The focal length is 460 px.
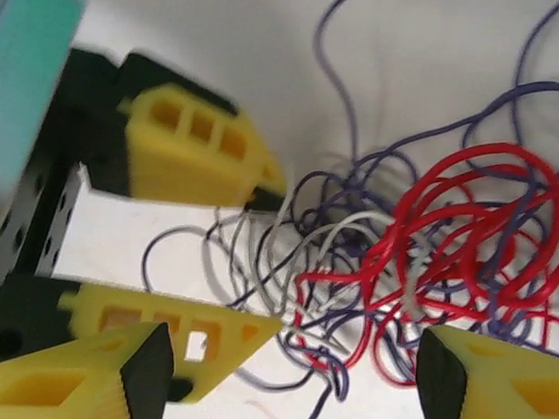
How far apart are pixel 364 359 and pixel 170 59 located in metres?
0.18

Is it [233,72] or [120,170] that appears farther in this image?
[233,72]

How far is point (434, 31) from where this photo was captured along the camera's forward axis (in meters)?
0.15

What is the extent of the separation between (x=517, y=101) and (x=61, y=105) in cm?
13.2

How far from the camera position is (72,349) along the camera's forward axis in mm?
79

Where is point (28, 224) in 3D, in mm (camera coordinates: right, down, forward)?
(-68, 4, 125)

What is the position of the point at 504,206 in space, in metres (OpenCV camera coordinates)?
(0.066, -0.001, 0.133)

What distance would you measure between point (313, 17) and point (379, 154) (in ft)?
0.21

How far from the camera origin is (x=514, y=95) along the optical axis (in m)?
0.14

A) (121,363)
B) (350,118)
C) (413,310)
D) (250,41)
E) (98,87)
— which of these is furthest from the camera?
(250,41)

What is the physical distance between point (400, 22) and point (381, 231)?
0.246ft

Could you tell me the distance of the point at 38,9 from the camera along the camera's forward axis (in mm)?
67

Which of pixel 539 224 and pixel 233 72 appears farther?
pixel 233 72

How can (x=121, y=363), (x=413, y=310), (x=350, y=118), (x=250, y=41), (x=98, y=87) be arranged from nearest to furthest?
(x=121, y=363) → (x=98, y=87) → (x=413, y=310) → (x=350, y=118) → (x=250, y=41)

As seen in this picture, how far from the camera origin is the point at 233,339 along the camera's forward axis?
12.8 centimetres

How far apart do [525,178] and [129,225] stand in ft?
0.71

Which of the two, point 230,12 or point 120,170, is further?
point 230,12

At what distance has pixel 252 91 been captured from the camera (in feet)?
0.67

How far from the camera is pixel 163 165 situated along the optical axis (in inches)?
5.64

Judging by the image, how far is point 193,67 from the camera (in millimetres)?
229

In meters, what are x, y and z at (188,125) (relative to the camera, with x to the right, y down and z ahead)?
(-0.028, -0.026, 0.139)

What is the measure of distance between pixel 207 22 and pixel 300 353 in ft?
0.53

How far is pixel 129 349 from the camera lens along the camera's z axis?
0.08 m
